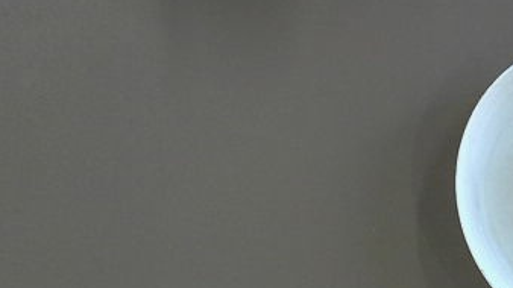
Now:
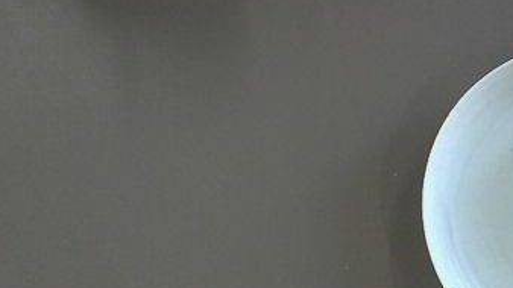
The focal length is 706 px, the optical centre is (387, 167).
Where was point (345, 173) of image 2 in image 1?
[380, 140]
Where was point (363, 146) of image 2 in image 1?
[399, 115]
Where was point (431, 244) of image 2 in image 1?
[462, 215]
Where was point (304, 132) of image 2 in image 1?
[343, 97]
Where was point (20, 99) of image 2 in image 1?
[66, 39]
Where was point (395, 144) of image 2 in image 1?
[430, 117]
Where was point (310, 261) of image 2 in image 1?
[340, 221]
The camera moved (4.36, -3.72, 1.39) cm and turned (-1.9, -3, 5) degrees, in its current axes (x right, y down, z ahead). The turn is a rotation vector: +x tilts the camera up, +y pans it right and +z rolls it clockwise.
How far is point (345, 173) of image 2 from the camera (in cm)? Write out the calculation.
Match in image 1: (380, 140)
Lens distortion: small
With the camera's turn undone = (380, 140) rotated by (1.9, 3, -5) degrees = (414, 116)
Disparity in x = 414 - 345 = 69 px
Pixels from centre = 414 - 387 = 27 px
Depth = (focal length * move right - pixels from centre * move ahead) / disparity = (706 * 4.36 - 27 * 1.39) / 69 = (3078.16 - 37.53) / 69 = 3040.63 / 69 = 44.1 cm
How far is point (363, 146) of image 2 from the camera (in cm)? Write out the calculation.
Match in image 1: (399, 115)
Lens distortion: small
With the camera's turn undone = (399, 115) rotated by (1.9, 3, -5) degrees = (430, 89)
Disparity in x = 430 - 363 = 67 px
Pixels from centre = 430 - 387 = 43 px
Depth = (focal length * move right - pixels from centre * move ahead) / disparity = (706 * 4.36 - 43 * 1.39) / 67 = (3078.16 - 59.77) / 67 = 3018.39 / 67 = 45.1 cm
